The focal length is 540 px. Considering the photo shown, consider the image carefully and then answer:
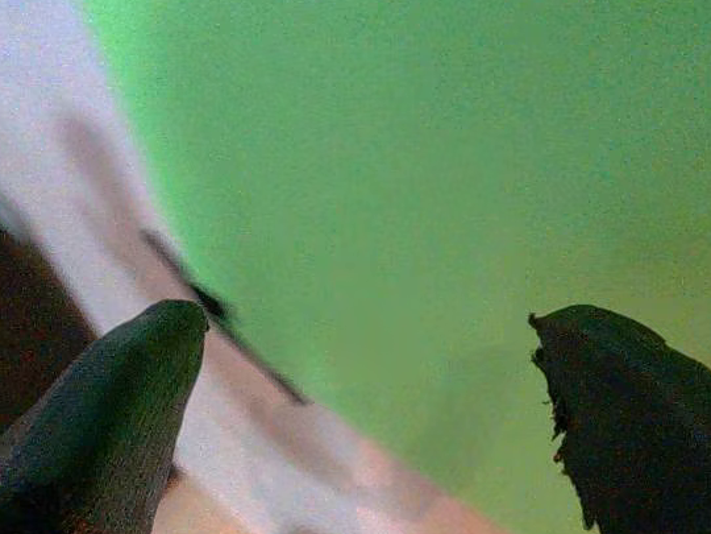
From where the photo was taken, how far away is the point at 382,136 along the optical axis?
0.12 metres

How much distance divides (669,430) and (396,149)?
0.08m

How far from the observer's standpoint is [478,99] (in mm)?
100

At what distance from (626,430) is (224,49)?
0.13 m

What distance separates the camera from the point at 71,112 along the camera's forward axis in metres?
0.25

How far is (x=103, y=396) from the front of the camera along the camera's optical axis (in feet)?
0.22

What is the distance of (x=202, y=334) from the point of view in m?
0.10

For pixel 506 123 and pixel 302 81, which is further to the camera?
pixel 302 81

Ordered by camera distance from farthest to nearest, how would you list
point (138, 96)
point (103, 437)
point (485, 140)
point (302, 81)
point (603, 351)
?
1. point (138, 96)
2. point (302, 81)
3. point (485, 140)
4. point (603, 351)
5. point (103, 437)

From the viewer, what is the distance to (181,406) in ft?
0.29

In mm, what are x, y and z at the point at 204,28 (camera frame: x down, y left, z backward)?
(-64, 40, -141)

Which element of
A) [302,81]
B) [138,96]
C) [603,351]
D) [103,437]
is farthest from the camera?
[138,96]

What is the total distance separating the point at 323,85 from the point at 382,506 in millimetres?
242

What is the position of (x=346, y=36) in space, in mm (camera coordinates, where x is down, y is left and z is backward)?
(-48, 2, -112)

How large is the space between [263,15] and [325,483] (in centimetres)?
29.3

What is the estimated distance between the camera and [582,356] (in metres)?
0.09

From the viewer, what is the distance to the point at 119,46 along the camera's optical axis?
0.18 m

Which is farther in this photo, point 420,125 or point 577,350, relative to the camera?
point 420,125

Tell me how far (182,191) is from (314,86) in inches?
4.16

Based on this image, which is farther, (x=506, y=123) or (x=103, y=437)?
(x=506, y=123)

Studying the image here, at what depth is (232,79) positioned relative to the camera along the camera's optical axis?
146 mm

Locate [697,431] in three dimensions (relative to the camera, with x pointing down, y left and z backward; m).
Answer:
(0.020, -0.041, -0.066)

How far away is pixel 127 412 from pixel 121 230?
10.54 inches
